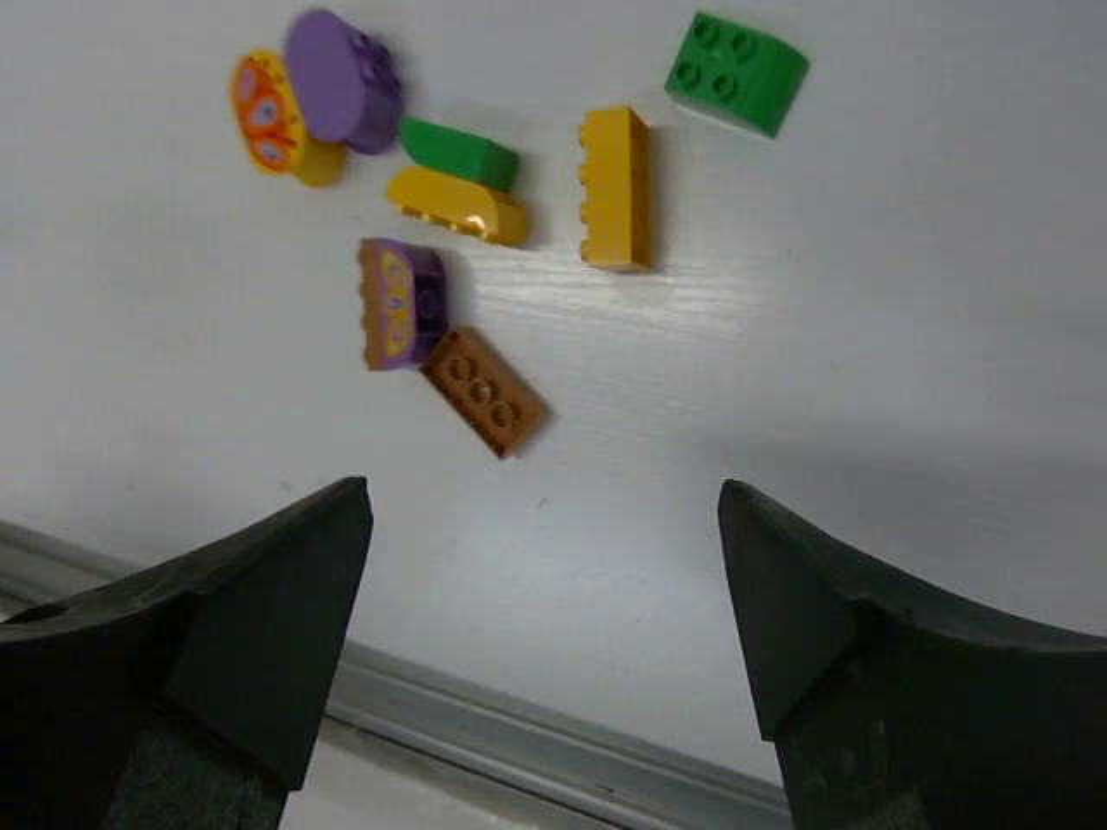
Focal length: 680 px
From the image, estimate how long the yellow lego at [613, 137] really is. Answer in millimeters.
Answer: 66 mm
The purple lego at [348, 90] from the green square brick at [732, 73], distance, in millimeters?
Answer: 176 mm
